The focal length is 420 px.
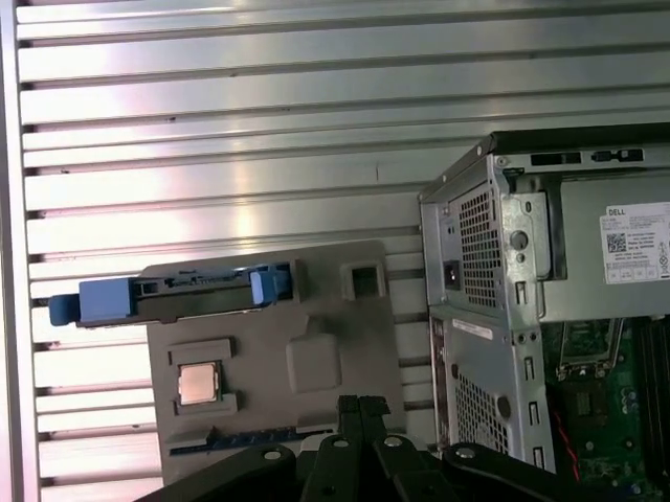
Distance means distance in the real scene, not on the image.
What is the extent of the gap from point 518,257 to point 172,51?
0.357 metres

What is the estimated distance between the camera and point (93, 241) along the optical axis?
376mm

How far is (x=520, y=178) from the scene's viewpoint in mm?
212

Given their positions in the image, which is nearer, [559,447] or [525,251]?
[525,251]

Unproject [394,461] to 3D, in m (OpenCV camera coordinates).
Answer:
(0.015, 0.051, 0.103)

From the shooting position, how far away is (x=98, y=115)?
38.2 cm

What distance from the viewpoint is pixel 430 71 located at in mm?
389

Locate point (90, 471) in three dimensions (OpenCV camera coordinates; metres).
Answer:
(-0.217, 0.193, 0.368)

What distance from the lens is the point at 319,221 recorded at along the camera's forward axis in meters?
0.381

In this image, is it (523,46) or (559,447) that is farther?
(523,46)

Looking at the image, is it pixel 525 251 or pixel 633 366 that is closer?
pixel 525 251

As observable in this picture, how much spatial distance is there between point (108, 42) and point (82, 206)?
156 mm

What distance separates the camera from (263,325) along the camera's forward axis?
0.367 meters

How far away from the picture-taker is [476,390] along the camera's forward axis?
0.861ft

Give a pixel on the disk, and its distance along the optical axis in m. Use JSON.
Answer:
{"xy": [178, 296], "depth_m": 0.220}

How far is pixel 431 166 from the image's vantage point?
1.264 feet

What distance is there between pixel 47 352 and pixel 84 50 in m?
0.281

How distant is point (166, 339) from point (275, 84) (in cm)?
25.2
